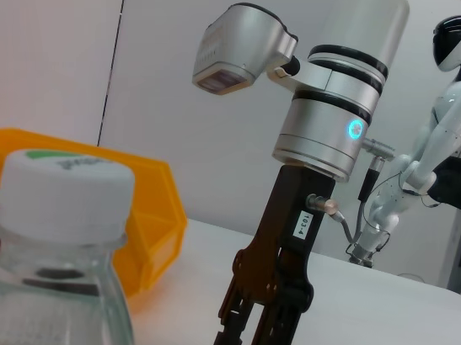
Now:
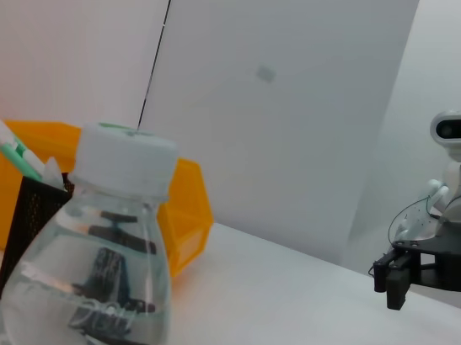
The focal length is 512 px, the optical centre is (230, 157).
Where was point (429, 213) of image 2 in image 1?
[402, 188]
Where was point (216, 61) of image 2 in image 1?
[178, 50]
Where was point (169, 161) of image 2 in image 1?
[122, 197]
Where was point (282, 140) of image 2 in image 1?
[253, 129]
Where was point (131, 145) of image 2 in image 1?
[69, 182]
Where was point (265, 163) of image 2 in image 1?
[237, 154]
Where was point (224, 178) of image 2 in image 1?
[196, 173]
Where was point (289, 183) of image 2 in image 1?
[263, 173]
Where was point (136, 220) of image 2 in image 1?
[83, 274]
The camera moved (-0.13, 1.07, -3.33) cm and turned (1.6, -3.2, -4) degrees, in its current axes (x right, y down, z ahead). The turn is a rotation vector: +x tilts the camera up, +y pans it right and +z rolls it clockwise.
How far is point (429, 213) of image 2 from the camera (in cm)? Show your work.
Same point in image 1: (402, 188)
Lens distortion: small
With the camera's turn undone = (402, 188) rotated by (-1.6, 3.2, 4) degrees = (432, 216)
Disparity in x = 432 − 429 = 3 px, too small to triangulate
Estimated depth ≈ 180.5 cm
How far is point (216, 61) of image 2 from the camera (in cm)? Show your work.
Same point in image 1: (178, 50)
Lens distortion: small
With the camera's turn undone = (178, 50) rotated by (-1.6, 3.2, 4) degrees = (214, 63)
Disparity in x = 214 − 216 = -2 px, too small to triangulate
Estimated depth ≈ 86.7 cm
